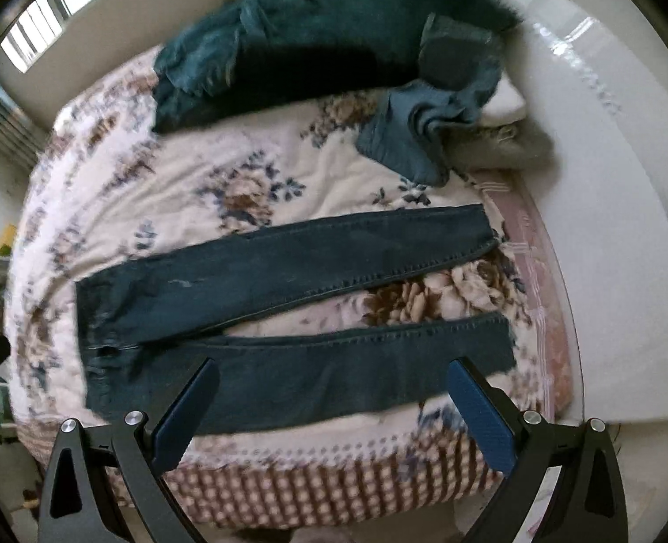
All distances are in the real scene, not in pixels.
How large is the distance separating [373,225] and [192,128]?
23.46 inches

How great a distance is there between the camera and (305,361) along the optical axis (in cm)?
48.1

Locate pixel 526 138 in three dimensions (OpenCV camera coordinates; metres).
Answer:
(0.501, -0.350, 0.512)

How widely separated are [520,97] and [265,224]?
2.240ft

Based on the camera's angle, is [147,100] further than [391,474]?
Yes

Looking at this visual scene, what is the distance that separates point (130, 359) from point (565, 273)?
1103mm

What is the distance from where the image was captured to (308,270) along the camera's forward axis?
52.6 centimetres

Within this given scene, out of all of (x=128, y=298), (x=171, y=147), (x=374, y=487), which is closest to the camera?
(x=374, y=487)

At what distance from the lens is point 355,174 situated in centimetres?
58.6

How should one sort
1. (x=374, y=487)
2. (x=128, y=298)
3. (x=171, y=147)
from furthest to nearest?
(x=171, y=147), (x=128, y=298), (x=374, y=487)

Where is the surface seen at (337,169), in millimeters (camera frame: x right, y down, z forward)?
(7, -231, 587)

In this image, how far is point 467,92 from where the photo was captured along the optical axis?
51.4 centimetres

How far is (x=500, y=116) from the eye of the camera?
0.491 m

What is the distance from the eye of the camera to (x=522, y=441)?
61mm

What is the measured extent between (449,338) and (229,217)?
0.526 meters

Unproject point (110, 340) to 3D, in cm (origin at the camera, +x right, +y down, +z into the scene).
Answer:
(-54.0, 16.2, 47.2)

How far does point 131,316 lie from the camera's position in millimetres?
494

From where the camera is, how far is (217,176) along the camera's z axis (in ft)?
1.922

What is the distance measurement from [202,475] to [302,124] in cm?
85.7

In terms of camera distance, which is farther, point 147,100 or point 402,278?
point 147,100

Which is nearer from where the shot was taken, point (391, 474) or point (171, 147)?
point (391, 474)

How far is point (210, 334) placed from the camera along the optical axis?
49.5 centimetres

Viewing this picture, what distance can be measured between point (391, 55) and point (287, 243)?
1.953 feet
